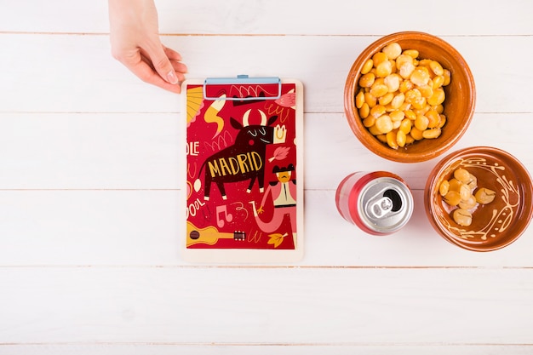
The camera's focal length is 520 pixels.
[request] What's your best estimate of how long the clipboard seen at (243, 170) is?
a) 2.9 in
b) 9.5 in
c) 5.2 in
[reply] b
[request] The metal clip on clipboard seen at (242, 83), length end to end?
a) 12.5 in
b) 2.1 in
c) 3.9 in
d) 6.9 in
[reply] c
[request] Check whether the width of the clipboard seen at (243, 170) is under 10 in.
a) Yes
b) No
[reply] a
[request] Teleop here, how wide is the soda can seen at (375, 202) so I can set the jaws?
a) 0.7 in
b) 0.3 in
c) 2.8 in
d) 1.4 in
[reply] c
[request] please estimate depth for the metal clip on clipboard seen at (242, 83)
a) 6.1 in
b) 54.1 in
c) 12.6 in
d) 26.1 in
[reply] d
